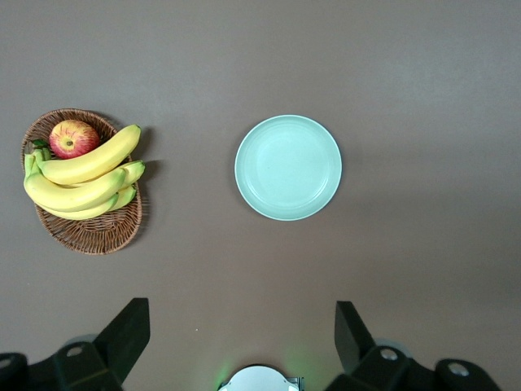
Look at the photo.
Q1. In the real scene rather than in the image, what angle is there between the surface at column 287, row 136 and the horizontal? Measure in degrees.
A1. 5

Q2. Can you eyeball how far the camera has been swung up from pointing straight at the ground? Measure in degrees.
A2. 13

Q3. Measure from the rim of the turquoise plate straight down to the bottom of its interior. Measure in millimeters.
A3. 18

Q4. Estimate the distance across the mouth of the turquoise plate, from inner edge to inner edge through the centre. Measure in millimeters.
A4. 187

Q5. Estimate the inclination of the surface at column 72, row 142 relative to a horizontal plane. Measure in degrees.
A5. 11

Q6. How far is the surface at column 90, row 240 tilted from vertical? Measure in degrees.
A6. 55

